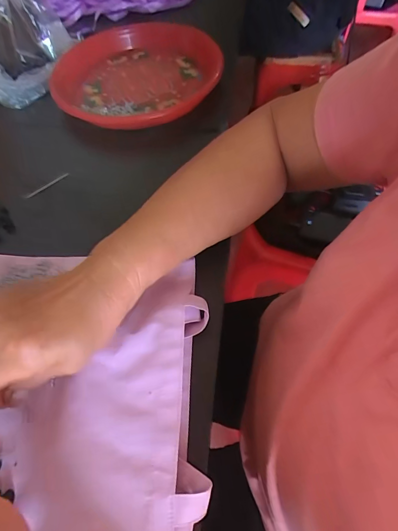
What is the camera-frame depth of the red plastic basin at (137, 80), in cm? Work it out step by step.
Opposite edges: (50, 93), (224, 61)
Real size parallel to the image plane ≈ 25.8 cm
Size in the image = √((224 - 50)² + (93 - 61)²) = 177 px
Focal length ≈ 330 px
Depth = focal length · real size / size in the image = 330 · 25.8 / 177 = 48.1 cm
